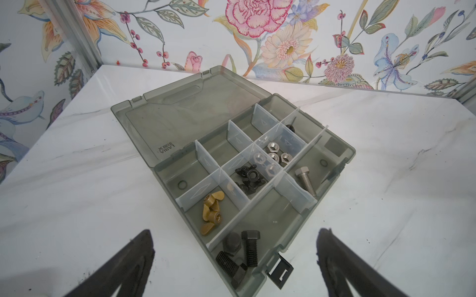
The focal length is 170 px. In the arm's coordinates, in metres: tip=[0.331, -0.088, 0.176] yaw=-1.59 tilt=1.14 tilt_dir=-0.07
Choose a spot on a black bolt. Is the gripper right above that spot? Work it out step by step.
Black bolt: at (250, 235)
Going straight down, the gripper lands at: (221, 266)
Gap right in the picture ~ 0.037 m
Gap up in the picture ~ 0.032 m
Picture right, in the arm's axes = (cos(yaw), sin(yaw)) = (cos(-1.59), sin(-1.59)) = (-0.019, -1.000)
Picture up, in the arm's axes = (-sin(yaw), cos(yaw)) = (1.000, -0.019)
Move = gap right * picture right + gap up * picture up = 0.037 * (-0.019, -1.000) + 0.032 * (1.000, -0.019) = (0.031, -0.038) m
New position = tip + move = (0.331, -0.088) + (0.031, -0.038) = (0.362, -0.126) m
Distance to move = sqrt(0.031**2 + (-0.038)**2) = 0.049 m
Lined up (within 0.02 m)? 0.049 >= 0.02, so no
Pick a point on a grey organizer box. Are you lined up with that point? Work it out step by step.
Grey organizer box: at (212, 107)
Going straight down, the gripper lands at: (221, 266)
Gap right in the picture ~ -0.035 m
Gap up in the picture ~ 0.293 m
Picture right, in the arm's axes = (cos(yaw), sin(yaw)) = (cos(-1.59), sin(-1.59)) = (-0.019, -1.000)
Picture up, in the arm's axes = (-sin(yaw), cos(yaw)) = (1.000, -0.019)
Move = gap right * picture right + gap up * picture up = -0.035 * (-0.019, -1.000) + 0.293 * (1.000, -0.019) = (0.294, 0.029) m
New position = tip + move = (0.331, -0.088) + (0.294, 0.029) = (0.625, -0.059) m
Distance to move = sqrt(0.294**2 + 0.029**2) = 0.295 m
Lined up (within 0.02 m)? 0.295 >= 0.02, so no
